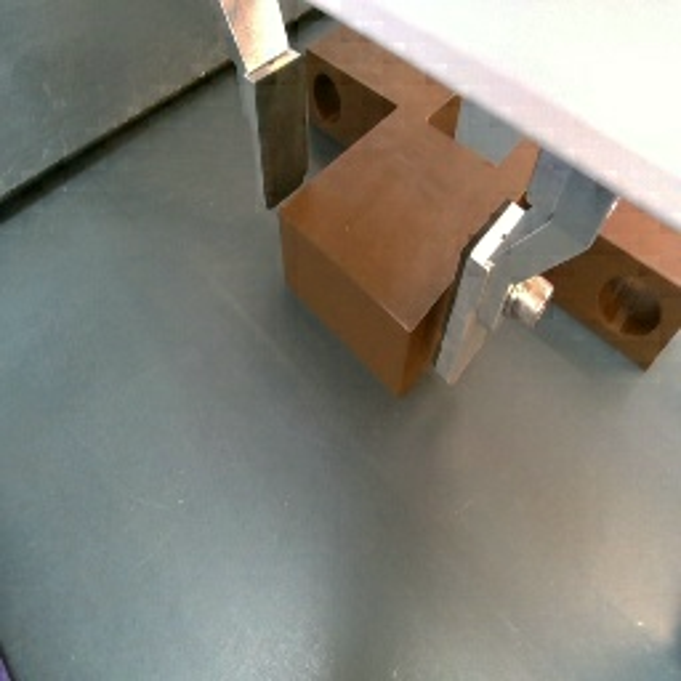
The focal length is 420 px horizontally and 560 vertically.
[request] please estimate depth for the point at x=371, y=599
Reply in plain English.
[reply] 118 millimetres, roughly.
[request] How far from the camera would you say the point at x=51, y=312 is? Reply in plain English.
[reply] Looks like 167 millimetres.
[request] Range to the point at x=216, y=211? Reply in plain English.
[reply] Somewhere near 194 millimetres.
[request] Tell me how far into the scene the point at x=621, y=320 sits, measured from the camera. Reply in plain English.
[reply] It's roughly 153 millimetres from the lens.
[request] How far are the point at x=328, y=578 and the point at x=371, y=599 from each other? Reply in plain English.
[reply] Approximately 13 millimetres.
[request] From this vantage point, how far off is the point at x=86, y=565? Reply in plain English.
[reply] Estimated at 123 millimetres.
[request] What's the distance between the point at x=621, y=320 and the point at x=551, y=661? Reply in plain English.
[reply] approx 95 millimetres
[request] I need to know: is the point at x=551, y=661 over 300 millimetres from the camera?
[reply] no
